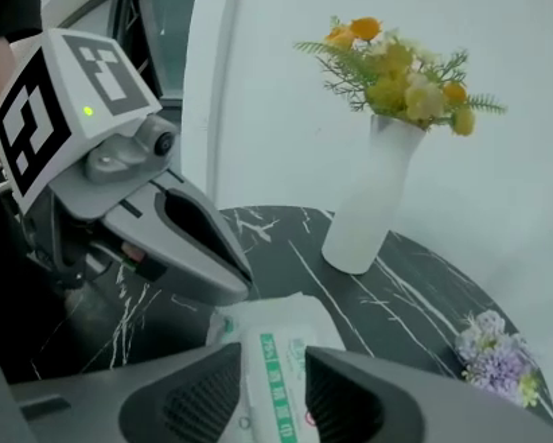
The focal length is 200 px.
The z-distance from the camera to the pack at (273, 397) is 102 mm.
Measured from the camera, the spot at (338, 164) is 512 mm away.
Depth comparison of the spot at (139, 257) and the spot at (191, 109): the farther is the spot at (191, 109).
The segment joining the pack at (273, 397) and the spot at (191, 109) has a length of 679 mm.
